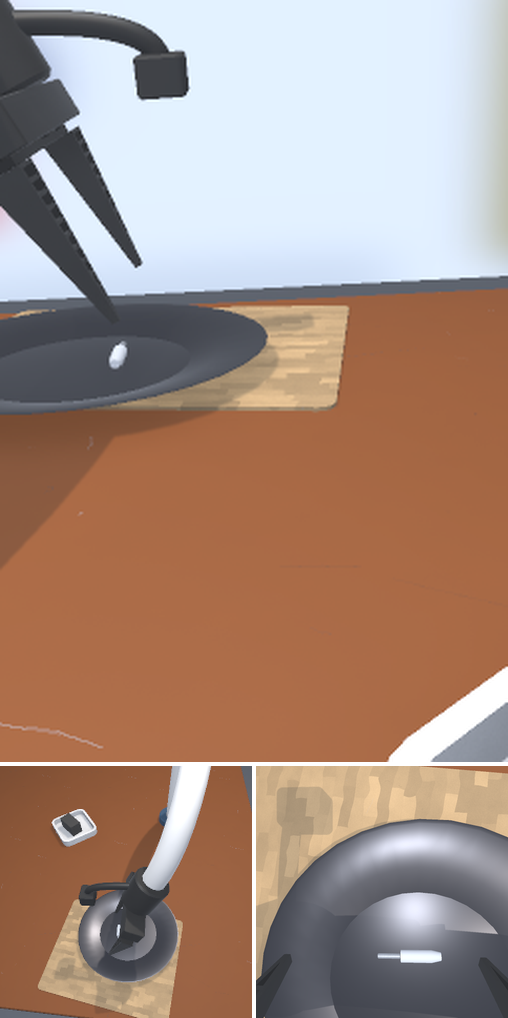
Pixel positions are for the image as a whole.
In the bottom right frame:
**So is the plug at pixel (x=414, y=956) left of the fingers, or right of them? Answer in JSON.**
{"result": "right"}

